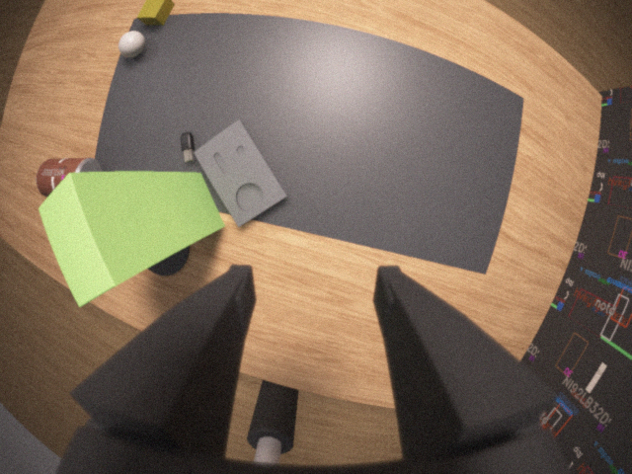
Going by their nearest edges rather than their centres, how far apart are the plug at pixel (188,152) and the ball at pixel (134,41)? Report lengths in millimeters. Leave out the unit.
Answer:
165
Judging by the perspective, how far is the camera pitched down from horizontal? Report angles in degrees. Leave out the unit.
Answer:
78
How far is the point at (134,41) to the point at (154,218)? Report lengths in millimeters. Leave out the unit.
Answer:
299
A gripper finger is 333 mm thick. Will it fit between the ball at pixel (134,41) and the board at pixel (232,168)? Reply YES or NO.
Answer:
NO
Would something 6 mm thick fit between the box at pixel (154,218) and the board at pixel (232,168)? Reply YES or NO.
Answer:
YES
